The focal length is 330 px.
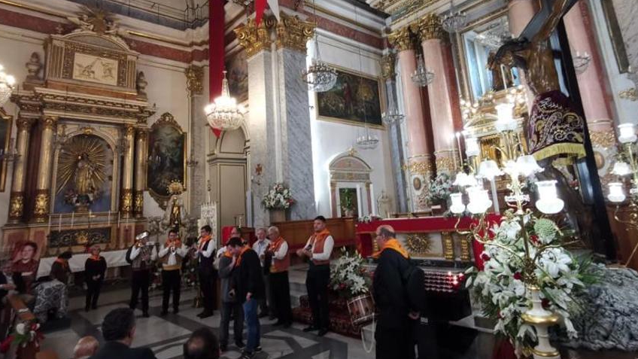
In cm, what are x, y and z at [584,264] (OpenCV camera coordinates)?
(174, 55, 210)

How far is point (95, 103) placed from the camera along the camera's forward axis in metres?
10.9

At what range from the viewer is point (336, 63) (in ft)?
38.8

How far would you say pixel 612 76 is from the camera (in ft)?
26.4

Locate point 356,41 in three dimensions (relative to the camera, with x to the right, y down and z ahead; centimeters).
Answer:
(147, -534, 1258)

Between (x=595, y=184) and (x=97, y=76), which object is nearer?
(x=595, y=184)

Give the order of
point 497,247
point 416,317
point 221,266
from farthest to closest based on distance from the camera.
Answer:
point 221,266, point 416,317, point 497,247

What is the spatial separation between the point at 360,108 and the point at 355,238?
16.9ft

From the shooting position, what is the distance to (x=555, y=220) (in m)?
4.85

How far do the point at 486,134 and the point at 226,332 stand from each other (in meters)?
9.49

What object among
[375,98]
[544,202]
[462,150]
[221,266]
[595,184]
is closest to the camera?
[544,202]

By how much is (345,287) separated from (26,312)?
155 inches

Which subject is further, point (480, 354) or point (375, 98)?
point (375, 98)

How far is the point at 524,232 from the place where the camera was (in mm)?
1985

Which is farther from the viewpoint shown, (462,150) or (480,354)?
(462,150)

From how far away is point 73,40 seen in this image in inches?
422

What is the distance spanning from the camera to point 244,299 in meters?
4.08

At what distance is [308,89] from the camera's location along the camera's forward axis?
10.1 metres

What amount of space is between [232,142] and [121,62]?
15.1 ft

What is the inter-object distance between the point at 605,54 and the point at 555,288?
9.32m

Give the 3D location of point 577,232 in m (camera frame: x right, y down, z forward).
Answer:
(2.64, 0.54, 3.29)

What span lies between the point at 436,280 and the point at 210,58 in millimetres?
10943

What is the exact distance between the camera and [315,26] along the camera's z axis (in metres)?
10.8
